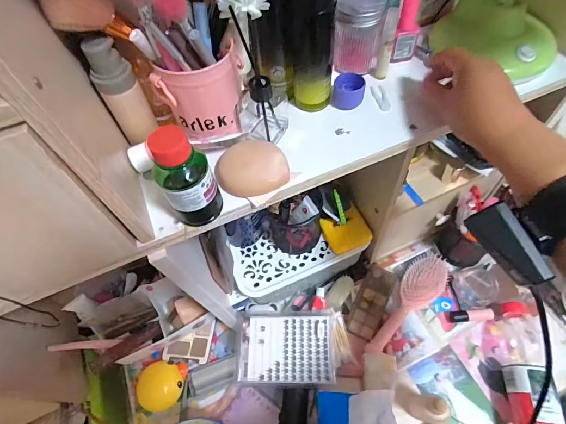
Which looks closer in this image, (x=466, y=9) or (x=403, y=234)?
(x=466, y=9)

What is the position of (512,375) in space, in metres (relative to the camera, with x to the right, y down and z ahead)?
(0.335, 0.238, 0.494)

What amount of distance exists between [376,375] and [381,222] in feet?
0.752

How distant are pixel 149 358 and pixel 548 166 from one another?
24.20 inches

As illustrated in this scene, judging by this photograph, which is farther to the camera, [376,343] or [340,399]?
[376,343]

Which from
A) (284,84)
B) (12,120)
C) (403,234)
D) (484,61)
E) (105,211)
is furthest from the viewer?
(403,234)

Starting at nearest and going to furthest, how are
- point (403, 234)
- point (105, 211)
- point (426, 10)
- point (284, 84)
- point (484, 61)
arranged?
point (105, 211) < point (484, 61) < point (284, 84) < point (426, 10) < point (403, 234)

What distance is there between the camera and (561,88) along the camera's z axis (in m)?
0.408

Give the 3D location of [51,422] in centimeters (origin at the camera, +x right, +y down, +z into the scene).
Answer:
(-37.2, 33.8, 56.2)

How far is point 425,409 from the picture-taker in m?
0.462

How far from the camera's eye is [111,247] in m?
0.298

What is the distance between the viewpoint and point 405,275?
1.973 feet

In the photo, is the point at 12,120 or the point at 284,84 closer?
the point at 12,120

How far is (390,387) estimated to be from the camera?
506 millimetres

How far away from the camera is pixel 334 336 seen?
54.9 cm

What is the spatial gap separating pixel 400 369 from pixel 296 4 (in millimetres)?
533

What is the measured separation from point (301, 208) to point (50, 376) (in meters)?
0.457

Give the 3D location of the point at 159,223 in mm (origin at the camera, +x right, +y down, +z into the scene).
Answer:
(-118, 11, 332)

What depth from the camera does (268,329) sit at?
54.3cm

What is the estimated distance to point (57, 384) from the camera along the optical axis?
541 mm

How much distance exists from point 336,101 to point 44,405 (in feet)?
2.111

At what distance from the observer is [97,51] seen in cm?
28.8

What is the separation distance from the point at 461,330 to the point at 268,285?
0.330m
